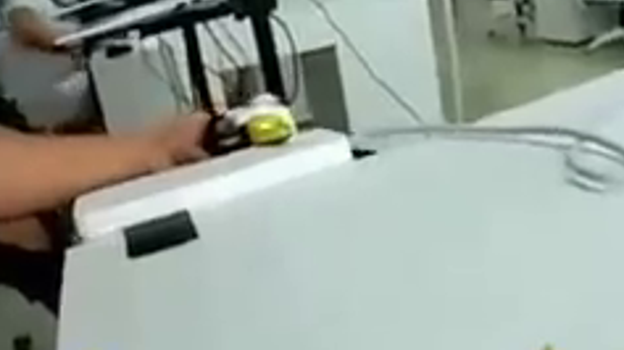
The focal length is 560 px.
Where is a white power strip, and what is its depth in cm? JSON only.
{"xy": [211, 182], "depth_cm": 41.5}
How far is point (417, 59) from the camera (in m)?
2.02
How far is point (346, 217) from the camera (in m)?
0.35
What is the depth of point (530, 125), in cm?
44.3
